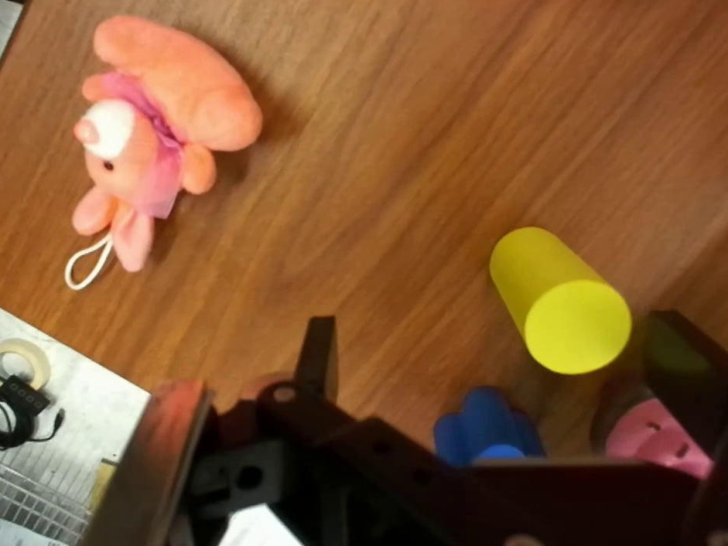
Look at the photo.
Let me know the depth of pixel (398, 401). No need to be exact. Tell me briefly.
Depth: 24 cm.
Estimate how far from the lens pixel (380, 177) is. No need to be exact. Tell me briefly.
Approximately 21 cm.
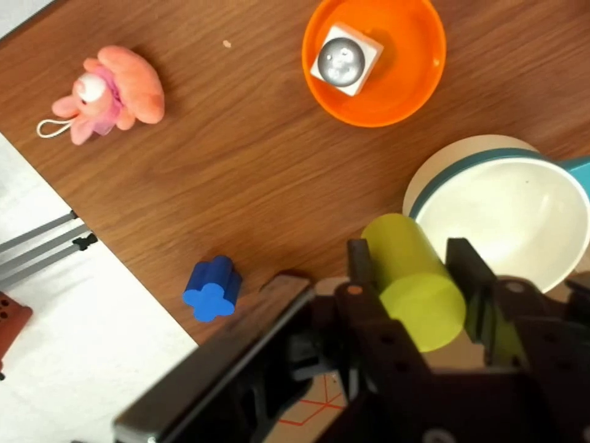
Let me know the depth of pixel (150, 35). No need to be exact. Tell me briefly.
Depth: 32 cm.
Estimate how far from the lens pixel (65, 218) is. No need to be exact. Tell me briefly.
Approximately 122 cm.
